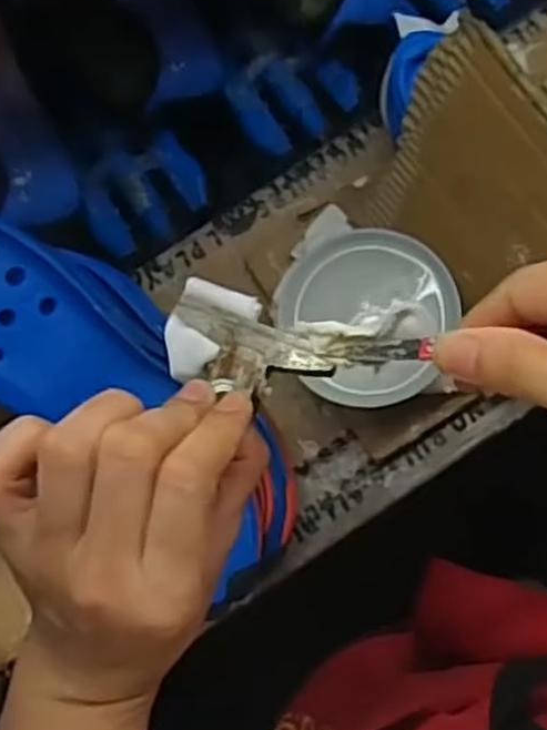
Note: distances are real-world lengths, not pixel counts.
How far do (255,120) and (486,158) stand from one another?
9.55 inches

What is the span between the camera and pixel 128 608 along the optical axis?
257mm

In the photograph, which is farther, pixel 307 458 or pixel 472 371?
pixel 307 458

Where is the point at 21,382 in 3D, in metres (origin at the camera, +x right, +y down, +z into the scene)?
(-0.134, 0.009, 0.466)

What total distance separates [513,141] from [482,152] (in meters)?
0.020

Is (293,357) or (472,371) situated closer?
(472,371)

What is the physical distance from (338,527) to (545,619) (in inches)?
5.95

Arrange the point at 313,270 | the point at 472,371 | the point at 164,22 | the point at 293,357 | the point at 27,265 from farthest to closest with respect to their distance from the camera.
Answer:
the point at 164,22 > the point at 313,270 > the point at 27,265 > the point at 293,357 > the point at 472,371

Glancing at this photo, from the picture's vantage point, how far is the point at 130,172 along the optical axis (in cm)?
65.3

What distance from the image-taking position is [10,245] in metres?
0.456

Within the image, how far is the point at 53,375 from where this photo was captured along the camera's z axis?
47.5cm

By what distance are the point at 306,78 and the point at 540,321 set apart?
438mm

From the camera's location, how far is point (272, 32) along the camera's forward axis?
640 mm

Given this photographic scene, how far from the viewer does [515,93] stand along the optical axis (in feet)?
1.451

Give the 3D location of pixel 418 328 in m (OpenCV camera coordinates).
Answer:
(0.051, -0.013, 0.289)

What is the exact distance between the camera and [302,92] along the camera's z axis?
64.7 centimetres

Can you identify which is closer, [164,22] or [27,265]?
[27,265]

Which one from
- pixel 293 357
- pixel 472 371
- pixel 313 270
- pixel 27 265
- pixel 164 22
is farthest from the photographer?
pixel 164 22

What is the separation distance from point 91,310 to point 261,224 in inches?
6.53

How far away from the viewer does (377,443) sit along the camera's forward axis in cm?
56.5

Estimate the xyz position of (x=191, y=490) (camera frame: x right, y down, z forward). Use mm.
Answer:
(-23, 37, 249)

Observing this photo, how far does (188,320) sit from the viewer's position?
0.307 meters
